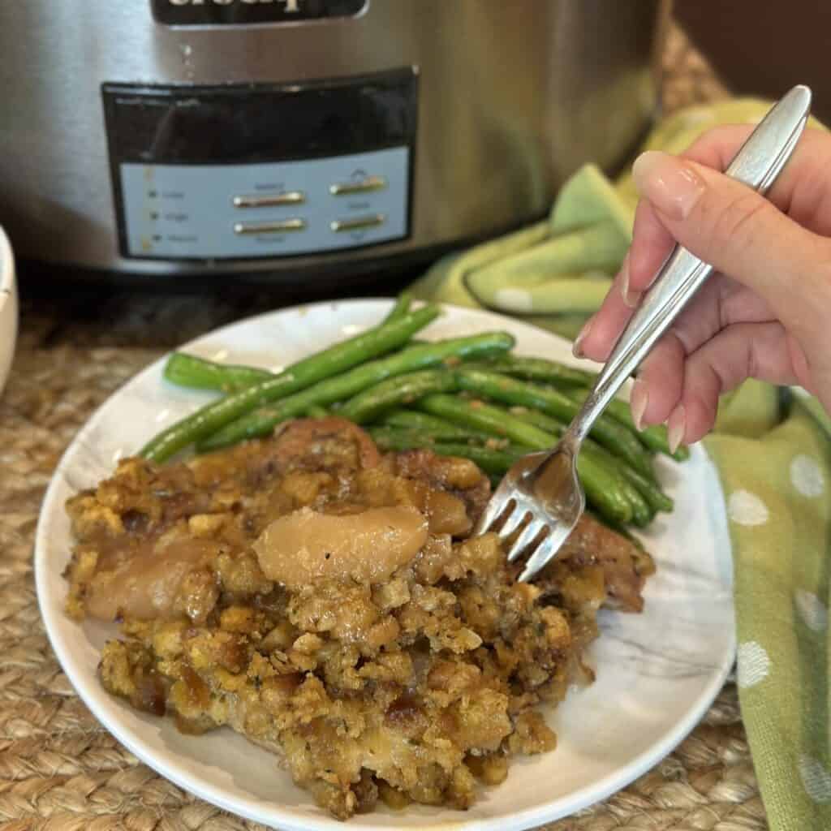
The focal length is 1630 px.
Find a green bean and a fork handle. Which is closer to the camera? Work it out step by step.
Green bean: pixel (356, 385), depth: about 59.1 cm
Fork handle: pixel (687, 265), depth: about 48.1 cm
Comparison: 48.1 < 59.1
Closer to the camera: fork handle
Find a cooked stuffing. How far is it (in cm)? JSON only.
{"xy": [341, 609], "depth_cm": 46.4}
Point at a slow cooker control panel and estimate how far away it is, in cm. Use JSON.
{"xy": [261, 167], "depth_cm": 58.0}
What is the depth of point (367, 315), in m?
0.64
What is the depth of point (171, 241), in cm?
59.7
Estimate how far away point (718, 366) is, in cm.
54.1
